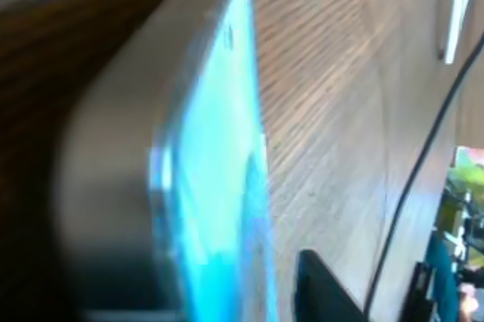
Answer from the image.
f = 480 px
| hand-frame displacement to the phone @ (209, 180) | left: 0.3 centimetres / up: 4.1 centimetres / back: 2.6 centimetres |
